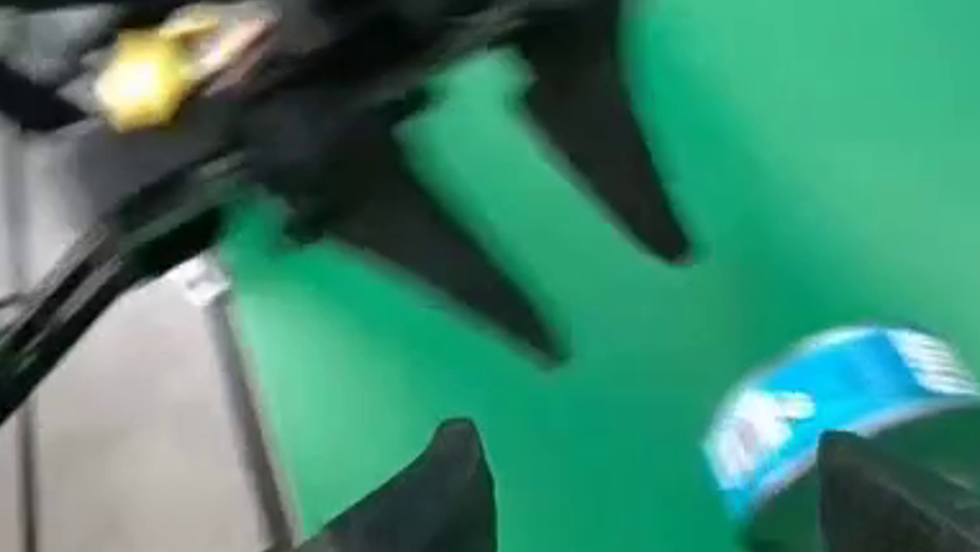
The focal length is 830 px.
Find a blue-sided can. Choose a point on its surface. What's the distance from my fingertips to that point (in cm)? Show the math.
Where the fingertips would meet: pixel (663, 464), depth: about 10.9 cm
Blue-sided can: pixel (873, 381), depth: about 22.5 cm
Forward = object depth - fingertip depth = 22.5 - 10.9 = 11.6 cm
Right of the fingertips: about 6.8 cm
Down from the fingertips: about -0.3 cm
Distance = sqrt(forward^2 + right^2 + down^2) = sqrt(11.6^2 + 6.8^2 + (-0.3)^2) = 13.4 cm
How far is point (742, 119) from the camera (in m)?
0.390
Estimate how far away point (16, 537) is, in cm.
235.8
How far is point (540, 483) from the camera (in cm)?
37.2
